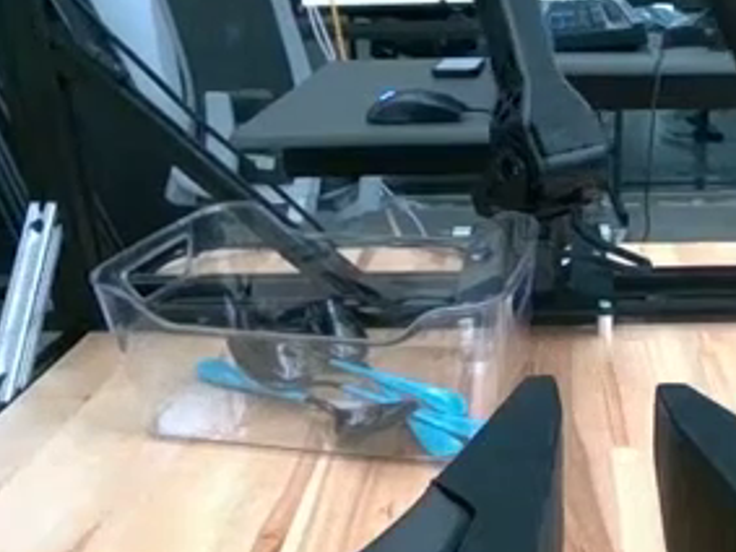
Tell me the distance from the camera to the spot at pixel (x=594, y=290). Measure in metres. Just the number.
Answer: 0.653
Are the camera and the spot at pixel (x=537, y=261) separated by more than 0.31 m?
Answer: Yes
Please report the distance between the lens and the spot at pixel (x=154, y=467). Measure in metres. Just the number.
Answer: 0.536
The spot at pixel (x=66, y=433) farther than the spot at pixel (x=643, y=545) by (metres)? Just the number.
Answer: 0.173
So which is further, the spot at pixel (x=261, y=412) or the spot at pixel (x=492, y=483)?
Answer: spot at pixel (x=261, y=412)
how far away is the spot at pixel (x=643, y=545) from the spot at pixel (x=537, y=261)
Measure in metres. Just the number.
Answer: 0.282
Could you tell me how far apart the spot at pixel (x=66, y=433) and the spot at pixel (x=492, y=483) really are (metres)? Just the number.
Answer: 0.553
